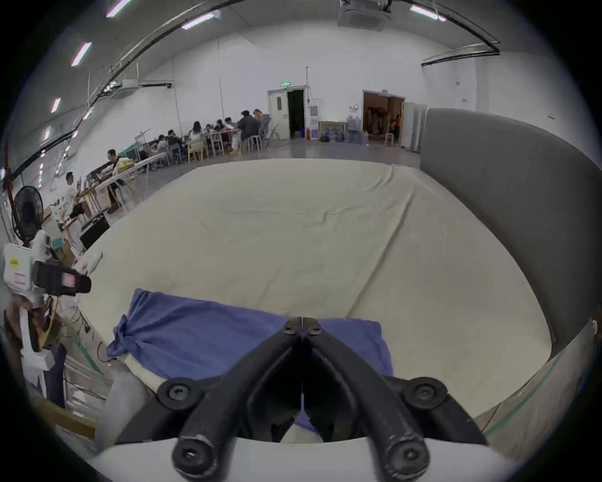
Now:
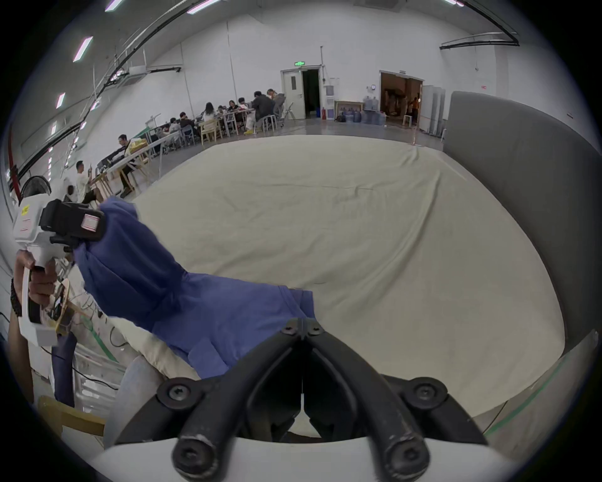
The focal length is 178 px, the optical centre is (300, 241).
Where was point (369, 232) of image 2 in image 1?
[334, 257]
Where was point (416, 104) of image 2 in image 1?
[398, 121]
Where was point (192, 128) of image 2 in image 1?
[179, 146]
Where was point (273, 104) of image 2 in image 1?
[258, 124]
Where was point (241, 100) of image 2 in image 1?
[228, 119]
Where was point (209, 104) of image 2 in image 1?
[197, 122]
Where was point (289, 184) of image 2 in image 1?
[264, 211]
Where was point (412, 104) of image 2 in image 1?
[394, 122]
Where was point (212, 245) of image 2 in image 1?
[192, 270]
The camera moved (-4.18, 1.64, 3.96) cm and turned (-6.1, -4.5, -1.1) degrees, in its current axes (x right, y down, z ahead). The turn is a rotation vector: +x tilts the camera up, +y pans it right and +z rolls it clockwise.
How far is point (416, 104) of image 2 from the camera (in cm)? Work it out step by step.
Same point in image 1: (398, 121)
Lens distortion: too large to triangulate
Depth ≈ 467.2 cm
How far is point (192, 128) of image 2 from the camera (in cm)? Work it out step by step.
Same point in image 1: (179, 146)
Lens distortion: too large to triangulate
Depth ≈ 429.2 cm
